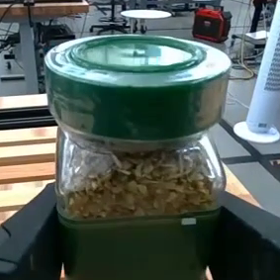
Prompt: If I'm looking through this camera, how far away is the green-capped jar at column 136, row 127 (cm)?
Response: 6.6 centimeters

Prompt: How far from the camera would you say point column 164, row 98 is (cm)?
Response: 6.4 centimeters

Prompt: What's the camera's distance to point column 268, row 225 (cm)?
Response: 7.7 centimeters

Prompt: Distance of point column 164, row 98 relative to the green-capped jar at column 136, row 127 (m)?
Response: 0.008 meters

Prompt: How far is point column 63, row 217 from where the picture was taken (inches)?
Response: 3.0 inches

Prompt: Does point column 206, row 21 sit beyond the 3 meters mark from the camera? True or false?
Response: true

